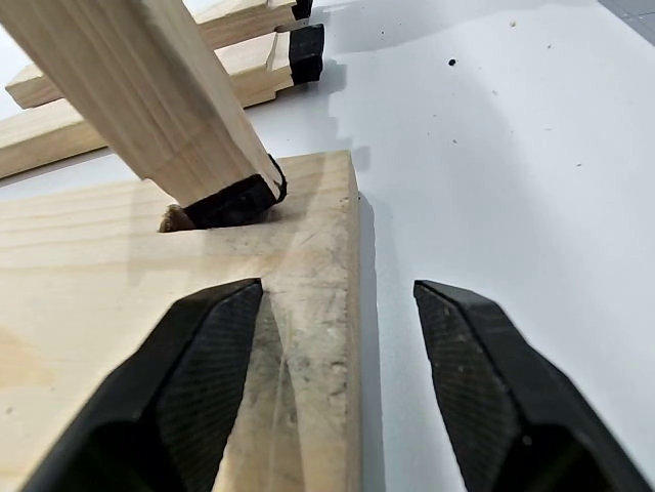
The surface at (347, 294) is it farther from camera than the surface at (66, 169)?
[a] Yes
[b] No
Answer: [b] No
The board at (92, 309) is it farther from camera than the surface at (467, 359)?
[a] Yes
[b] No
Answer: [a] Yes
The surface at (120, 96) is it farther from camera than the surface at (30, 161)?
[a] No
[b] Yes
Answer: [a] No
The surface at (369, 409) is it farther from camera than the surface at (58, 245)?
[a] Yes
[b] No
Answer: [b] No
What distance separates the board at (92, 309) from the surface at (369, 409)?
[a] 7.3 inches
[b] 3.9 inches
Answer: [b] 3.9 inches
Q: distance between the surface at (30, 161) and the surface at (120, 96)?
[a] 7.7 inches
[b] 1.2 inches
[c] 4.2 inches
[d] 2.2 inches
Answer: [a] 7.7 inches
